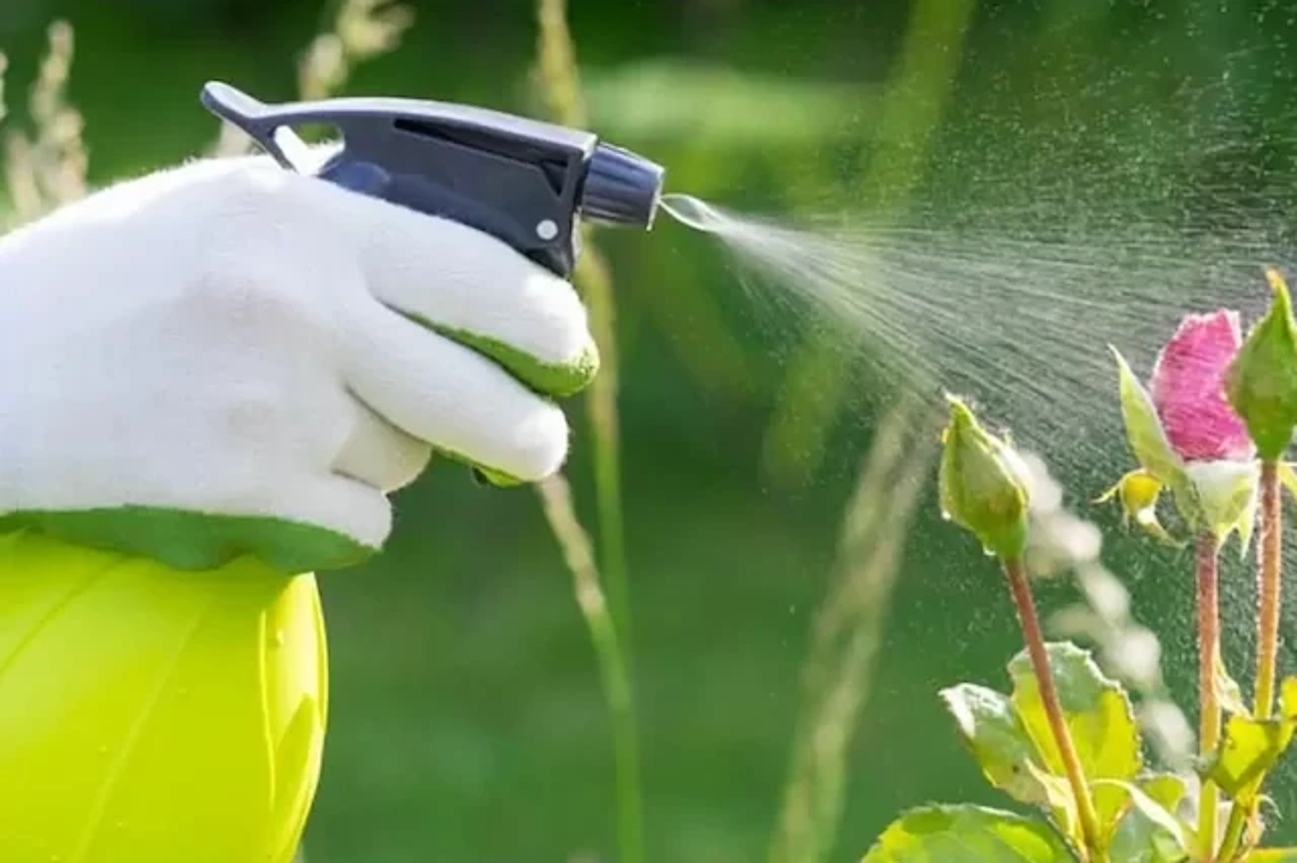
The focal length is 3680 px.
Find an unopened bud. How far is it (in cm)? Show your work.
Position in the image: (1275, 377)
Edges: (1269, 458), (1279, 276)
Size in pixels = sqrt((1279 - 1269)**2 + (458 - 276)**2) = 182 px
True size ~ 4.1 cm
Depth = focal length * true size / size in pixels = 3680 * 4.1 / 182 = 82.9 cm
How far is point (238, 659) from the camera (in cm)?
98.9
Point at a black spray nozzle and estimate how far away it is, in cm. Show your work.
Position in the image: (465, 165)
Edges: (201, 100), (655, 209)
Size in pixels = sqrt((655 - 201)**2 + (209 - 100)**2) = 467 px
True size ~ 12.3 cm
Depth = focal length * true size / size in pixels = 3680 * 12.3 / 467 = 96.9 cm
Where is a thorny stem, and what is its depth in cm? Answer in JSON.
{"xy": [1265, 639], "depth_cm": 85.5}
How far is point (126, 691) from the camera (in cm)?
97.5
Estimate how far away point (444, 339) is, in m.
0.957
